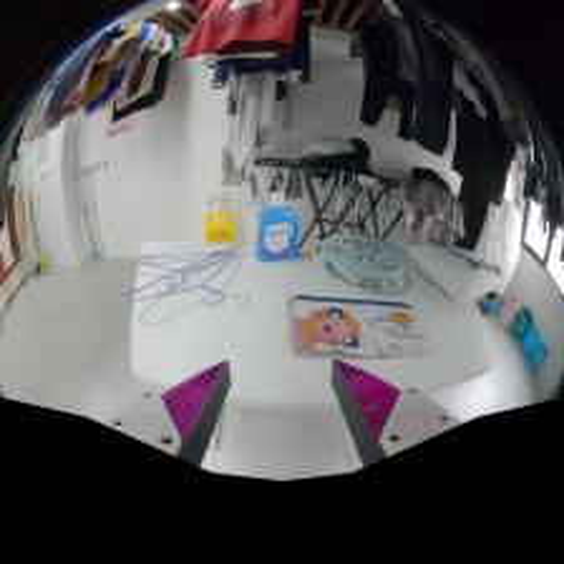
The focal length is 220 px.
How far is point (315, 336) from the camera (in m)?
0.459
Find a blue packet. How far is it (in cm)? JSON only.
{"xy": [278, 232], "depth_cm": 70.7}
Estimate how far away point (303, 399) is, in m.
0.334
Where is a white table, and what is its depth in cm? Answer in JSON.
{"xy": [278, 341], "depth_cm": 44.9}
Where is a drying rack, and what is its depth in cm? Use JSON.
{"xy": [328, 210], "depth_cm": 174.5}
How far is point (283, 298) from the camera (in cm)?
58.0
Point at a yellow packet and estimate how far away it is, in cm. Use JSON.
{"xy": [220, 227], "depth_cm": 162.1}
